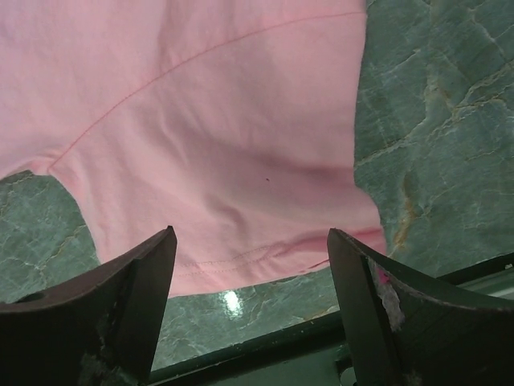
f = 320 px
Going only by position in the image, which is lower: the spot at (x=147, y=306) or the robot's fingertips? the spot at (x=147, y=306)
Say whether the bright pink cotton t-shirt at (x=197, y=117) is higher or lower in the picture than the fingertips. higher
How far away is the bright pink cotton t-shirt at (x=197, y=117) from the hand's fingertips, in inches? 3.4
